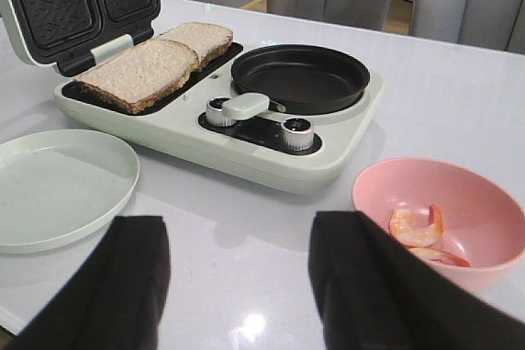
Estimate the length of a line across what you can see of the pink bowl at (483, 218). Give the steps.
Real size ≈ 13.2 cm
Edge pixels: (380, 161), (514, 265)
Size in pixels = √((514 - 380)² + (265 - 161)²) = 170 px
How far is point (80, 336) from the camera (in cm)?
7.1
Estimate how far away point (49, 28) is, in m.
0.549
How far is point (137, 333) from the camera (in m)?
0.073
